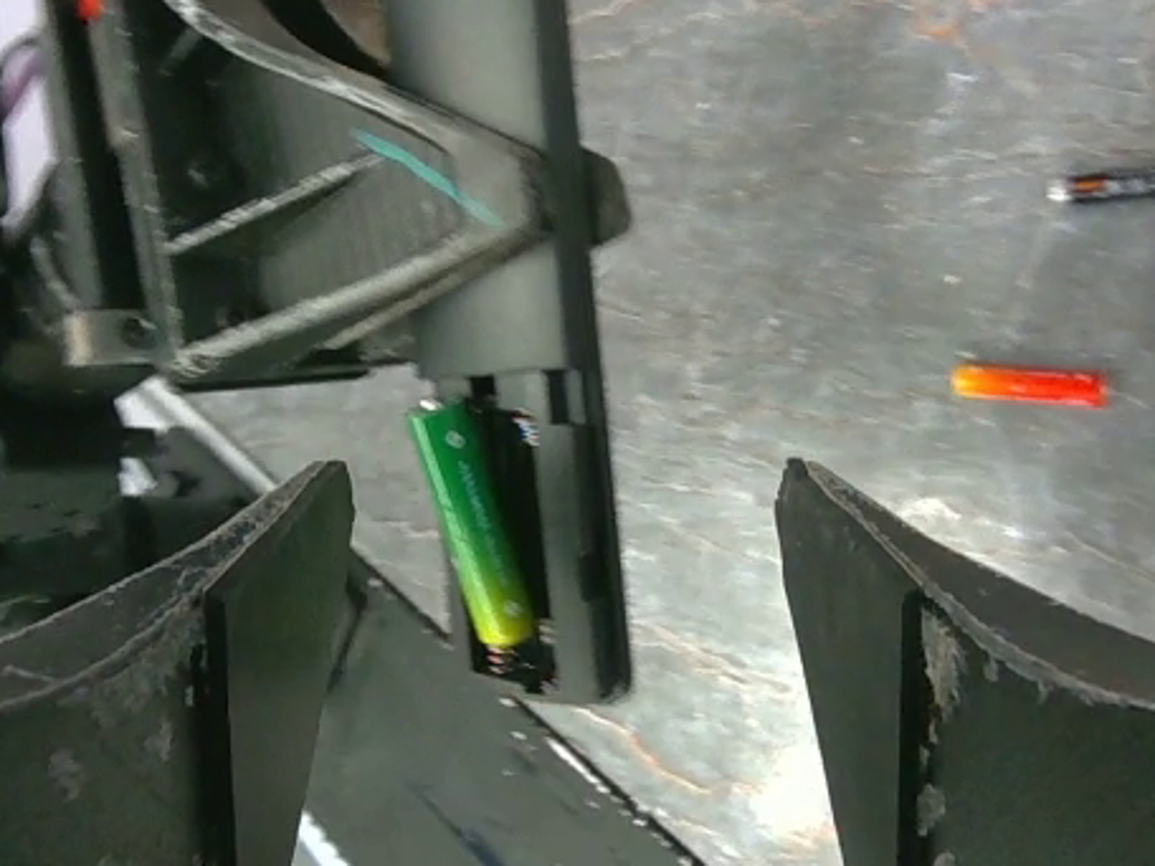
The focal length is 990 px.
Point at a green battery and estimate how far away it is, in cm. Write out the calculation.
Position in the image: (447, 436)
Edge pixels: (437, 402), (511, 647)
Span in pixels = √((511 − 437)² + (647 − 402)²) = 256 px
Physical span ≈ 4.3 cm
Depth = focal length × physical span / span in pixels = 990 × 4.3 / 256 = 16.6 cm
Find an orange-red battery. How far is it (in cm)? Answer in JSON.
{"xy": [971, 378], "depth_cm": 30.6}
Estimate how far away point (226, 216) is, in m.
0.195
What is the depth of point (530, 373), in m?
0.160
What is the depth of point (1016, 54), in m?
0.321
